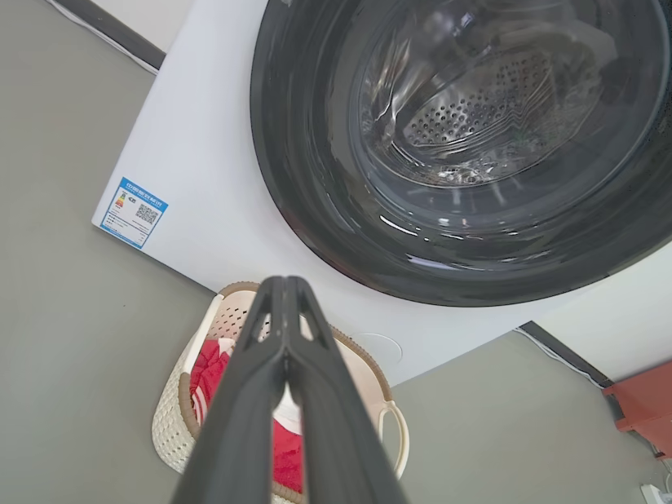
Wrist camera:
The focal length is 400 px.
Tell me the distance between the camera and the surface at x=590, y=157.
1: 325 millimeters 2: 943 millimeters 3: 661 millimeters 4: 464 millimeters
Answer: 4
How far is the surface at x=414, y=179 from me, looking through this camera?
1: 491 millimeters 2: 1067 millimeters
Answer: 1
Report the depth value at the surface at x=59, y=486.
1: 376 millimeters 2: 104 millimeters 3: 198 millimeters
Answer: 1
Is it the surface at x=636, y=28 or the surface at x=502, y=276 that's farther from the camera?
1: the surface at x=636, y=28 2: the surface at x=502, y=276
Answer: 2
Which one is more distant from the lens: the surface at x=511, y=308 or the surface at x=583, y=201?
1: the surface at x=583, y=201 2: the surface at x=511, y=308
Answer: 2
